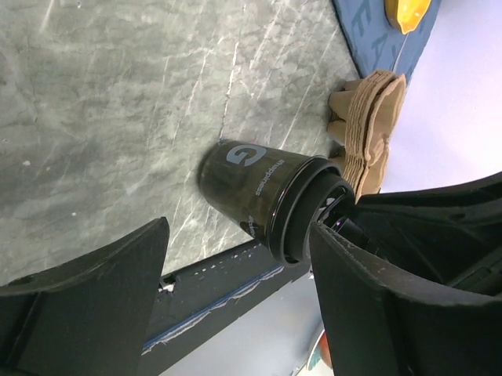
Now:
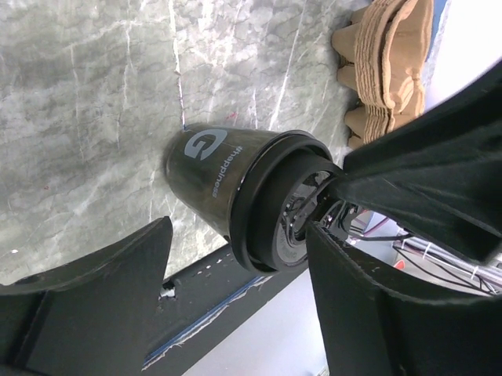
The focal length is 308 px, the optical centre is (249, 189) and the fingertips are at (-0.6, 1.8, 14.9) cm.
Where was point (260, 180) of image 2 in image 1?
[304, 185]
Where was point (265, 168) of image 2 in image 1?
[308, 177]
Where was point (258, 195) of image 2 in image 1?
[297, 197]
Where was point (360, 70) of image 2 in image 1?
[350, 126]
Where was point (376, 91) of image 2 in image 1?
[360, 144]
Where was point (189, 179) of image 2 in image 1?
[226, 181]
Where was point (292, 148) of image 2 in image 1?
[324, 166]
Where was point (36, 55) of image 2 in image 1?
[144, 57]
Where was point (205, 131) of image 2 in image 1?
[244, 145]
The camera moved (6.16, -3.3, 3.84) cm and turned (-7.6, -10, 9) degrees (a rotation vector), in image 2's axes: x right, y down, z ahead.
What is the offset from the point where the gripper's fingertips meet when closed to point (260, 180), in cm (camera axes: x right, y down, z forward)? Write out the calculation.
In image 1: (304, 185)
Lens distortion: small
With the camera's turn undone = (304, 185) rotated by (7.6, 10, -9) degrees = (358, 129)
Shift in x = 358 - 260 = 98 px
Pixels from centre = 358 - 249 = 109 px
Depth = (focal length * move right - pixels from centre * move ahead) / shift = (308 * 6.16 - 109 * 3.84) / 98 = (1897.28 - 418.56) / 98 = 1478.72 / 98 = 15.1 cm
Right of the camera = (x - centre x) * depth / focal length = (260 - 249) * 15.1 / 308 = 0.5 cm
Down from the camera = (y - centre y) * depth / focal length = (180 - 189) * 15.1 / 308 = -0.4 cm
From the fingertips = (right, down, depth) - fingertips = (0.5, -0.4, 15.1) - (-0.6, 1.8, 14.9) = (1.1, -2.2, 0.2) cm
Between the fingers? no
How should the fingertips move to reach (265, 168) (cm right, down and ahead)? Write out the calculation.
In image 1: (308, 177)
Lens distortion: small
With the camera's turn undone = (308, 177) rotated by (7.6, 10, -9) degrees = (361, 120)
Shift in x = 361 - 265 = 96 px
Pixels from centre = 361 - 249 = 112 px
Depth = (focal length * move right - pixels from centre * move ahead) / shift = (308 * 6.16 - 112 * 3.84) / 96 = (1897.28 - 430.08) / 96 = 1467.2 / 96 = 15.3 cm
Right of the camera = (x - centre x) * depth / focal length = (265 - 249) * 15.3 / 308 = 0.8 cm
Down from the camera = (y - centre y) * depth / focal length = (168 - 189) * 15.3 / 308 = -1.0 cm
From the fingertips = (right, down, depth) - fingertips = (0.8, -1.0, 15.3) - (-0.6, 1.8, 14.9) = (1.4, -2.8, 0.4) cm
Between the fingers? no
